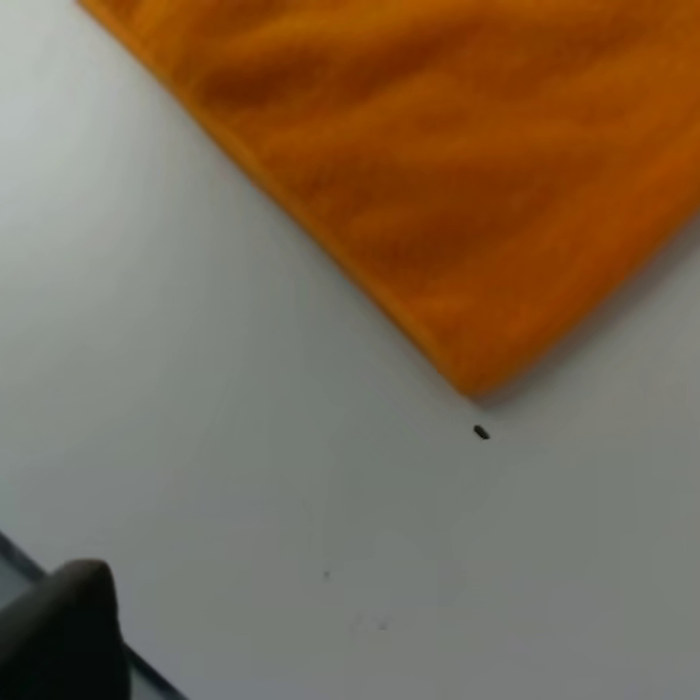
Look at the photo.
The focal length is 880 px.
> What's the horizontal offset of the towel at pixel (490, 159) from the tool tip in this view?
1.7 centimeters to the right
